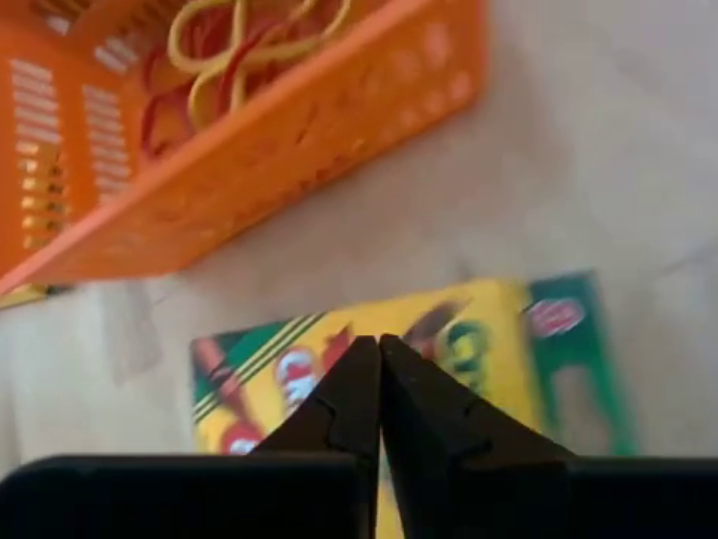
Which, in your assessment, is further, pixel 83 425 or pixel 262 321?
pixel 83 425

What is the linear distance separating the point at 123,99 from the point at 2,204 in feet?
0.227

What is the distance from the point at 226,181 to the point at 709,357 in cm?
11.2

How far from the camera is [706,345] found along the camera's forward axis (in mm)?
104

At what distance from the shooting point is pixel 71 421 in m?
0.190

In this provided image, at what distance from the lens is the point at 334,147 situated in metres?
0.124

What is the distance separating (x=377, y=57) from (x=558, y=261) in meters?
0.063

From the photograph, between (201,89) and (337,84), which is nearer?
(337,84)

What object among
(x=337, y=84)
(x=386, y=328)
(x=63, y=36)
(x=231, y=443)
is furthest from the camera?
(x=63, y=36)

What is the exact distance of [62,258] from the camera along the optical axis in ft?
0.385

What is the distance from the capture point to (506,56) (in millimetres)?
132

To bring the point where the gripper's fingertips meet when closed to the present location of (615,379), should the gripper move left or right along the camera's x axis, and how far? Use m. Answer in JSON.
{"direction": "right", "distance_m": 0.052}

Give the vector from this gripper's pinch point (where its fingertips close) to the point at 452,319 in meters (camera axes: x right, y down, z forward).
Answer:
(0.018, -0.008, 0.005)

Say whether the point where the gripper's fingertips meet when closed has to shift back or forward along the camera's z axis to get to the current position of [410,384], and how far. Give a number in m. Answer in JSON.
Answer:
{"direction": "back", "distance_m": 0.029}

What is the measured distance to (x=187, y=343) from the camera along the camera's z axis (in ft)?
0.549

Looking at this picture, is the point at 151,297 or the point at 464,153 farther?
the point at 151,297

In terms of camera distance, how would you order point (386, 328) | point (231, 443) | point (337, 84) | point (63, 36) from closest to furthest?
point (337, 84), point (386, 328), point (231, 443), point (63, 36)

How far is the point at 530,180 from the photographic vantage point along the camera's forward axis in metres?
0.124

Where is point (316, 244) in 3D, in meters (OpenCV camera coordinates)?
(-0.013, -0.008, 0.150)

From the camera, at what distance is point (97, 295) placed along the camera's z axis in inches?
7.61

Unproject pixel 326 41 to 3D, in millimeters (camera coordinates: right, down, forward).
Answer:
(-10, -69, 146)

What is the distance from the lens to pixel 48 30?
0.541 ft

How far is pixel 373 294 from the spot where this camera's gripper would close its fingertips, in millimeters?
32

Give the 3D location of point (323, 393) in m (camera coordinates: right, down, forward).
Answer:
(-0.006, 0.019, 0.076)

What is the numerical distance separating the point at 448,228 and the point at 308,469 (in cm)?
10.4

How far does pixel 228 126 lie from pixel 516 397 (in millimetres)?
83
